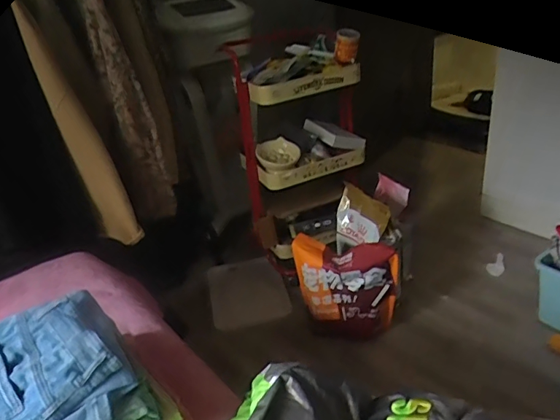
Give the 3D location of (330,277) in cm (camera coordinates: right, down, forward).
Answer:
(15.0, 20.0, 140.0)

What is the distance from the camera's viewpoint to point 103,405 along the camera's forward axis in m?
0.597

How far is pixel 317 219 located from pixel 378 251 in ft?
1.323

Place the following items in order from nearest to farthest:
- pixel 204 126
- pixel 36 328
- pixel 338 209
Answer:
pixel 36 328, pixel 338 209, pixel 204 126

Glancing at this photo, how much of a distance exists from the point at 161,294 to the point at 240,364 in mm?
382

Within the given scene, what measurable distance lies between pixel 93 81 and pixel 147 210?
0.399 meters

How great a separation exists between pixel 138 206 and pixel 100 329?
0.794 metres

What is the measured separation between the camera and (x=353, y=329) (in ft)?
4.699

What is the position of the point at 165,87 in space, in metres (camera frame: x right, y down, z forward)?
(-0.347, -0.369, 1.427)

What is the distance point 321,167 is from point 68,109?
781 mm

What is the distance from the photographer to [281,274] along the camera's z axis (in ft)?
5.675

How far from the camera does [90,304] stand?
706 mm

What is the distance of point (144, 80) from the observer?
4.527 ft

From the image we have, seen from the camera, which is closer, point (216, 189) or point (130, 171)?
point (130, 171)

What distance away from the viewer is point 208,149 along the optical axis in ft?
6.088

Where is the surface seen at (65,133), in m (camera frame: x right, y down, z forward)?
(-0.557, -0.198, 1.229)

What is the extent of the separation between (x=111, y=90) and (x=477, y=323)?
1296mm

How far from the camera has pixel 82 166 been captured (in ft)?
4.175

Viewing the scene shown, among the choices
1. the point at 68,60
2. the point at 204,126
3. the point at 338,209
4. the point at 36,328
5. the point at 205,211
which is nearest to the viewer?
the point at 36,328

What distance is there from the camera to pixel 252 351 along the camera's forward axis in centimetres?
145.3

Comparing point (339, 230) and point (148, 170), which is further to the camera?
point (339, 230)

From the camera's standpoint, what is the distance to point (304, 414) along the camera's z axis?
0.581 metres

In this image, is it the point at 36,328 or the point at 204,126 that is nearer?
the point at 36,328
